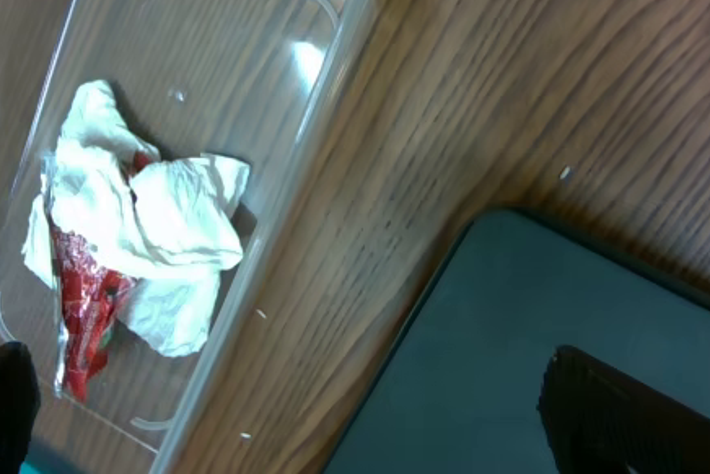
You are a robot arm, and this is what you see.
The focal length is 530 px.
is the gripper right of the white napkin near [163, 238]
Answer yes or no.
Yes
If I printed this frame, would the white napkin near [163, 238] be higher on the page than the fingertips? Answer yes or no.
Yes.
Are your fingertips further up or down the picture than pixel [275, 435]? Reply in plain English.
In the picture, the fingertips appear further up.
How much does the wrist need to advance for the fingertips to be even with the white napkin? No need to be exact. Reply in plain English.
6in more.
